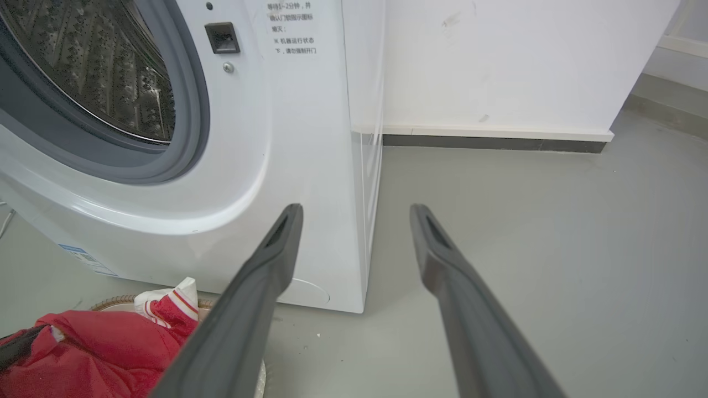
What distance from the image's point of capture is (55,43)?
44.6 centimetres

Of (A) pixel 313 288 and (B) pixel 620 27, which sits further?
(B) pixel 620 27

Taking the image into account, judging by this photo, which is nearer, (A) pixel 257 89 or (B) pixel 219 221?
(A) pixel 257 89

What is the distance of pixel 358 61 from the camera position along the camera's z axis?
0.793 feet

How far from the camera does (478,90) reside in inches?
30.11

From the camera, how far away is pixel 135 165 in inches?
13.64

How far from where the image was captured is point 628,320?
0.471 meters

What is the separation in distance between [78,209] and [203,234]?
0.698ft

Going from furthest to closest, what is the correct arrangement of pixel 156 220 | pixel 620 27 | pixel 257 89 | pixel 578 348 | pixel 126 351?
pixel 620 27
pixel 578 348
pixel 156 220
pixel 126 351
pixel 257 89

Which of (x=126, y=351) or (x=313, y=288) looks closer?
(x=126, y=351)

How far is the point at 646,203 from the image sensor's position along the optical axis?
66.5 centimetres

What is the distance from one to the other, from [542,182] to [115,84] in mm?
1061

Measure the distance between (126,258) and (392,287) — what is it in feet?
1.678

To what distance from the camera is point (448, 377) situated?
0.438m

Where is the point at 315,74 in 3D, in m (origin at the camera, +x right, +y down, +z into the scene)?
(-0.028, -0.090, 0.203)

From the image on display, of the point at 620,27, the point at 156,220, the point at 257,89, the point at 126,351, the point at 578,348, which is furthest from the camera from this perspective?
the point at 620,27

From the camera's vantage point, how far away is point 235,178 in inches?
12.71

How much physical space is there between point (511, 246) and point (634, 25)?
60.6 cm

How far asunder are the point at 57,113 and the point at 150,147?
132 millimetres

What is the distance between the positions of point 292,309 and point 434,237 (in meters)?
0.518

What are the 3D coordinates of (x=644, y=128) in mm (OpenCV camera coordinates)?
(1017, -233, 900)

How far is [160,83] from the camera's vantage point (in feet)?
2.051

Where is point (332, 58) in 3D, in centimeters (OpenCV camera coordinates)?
(-1.4, -9.8, 19.3)
